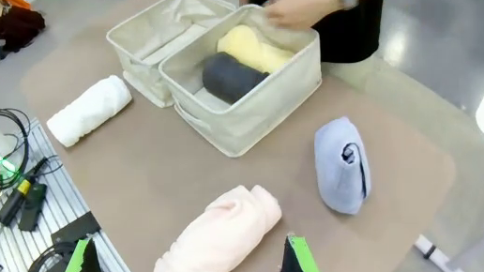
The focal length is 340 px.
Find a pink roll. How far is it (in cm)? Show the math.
Pixel: (218, 246)
Edge pixels: (191, 222), (238, 264)
Apparent size = sqrt((238 - 191)^2 + (264 - 222)^2) = 63 px
Real size: about 10.0 cm
Depth = focal length * real size / apparent size = 340 * 10.0 / 63 = 54.0 cm
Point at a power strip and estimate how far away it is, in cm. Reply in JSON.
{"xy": [16, 189], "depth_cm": 94.0}
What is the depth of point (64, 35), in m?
2.980
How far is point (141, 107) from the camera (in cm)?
82.8
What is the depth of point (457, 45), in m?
1.755
